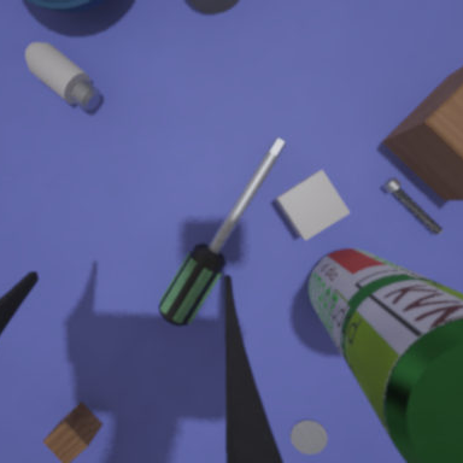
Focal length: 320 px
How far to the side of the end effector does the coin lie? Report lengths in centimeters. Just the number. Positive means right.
10.4
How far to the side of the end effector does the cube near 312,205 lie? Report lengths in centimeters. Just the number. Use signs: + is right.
9.3
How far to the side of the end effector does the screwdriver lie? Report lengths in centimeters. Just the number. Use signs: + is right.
3.3
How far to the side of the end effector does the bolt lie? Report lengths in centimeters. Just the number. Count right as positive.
15.9
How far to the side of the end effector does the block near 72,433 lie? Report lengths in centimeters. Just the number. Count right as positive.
-6.1
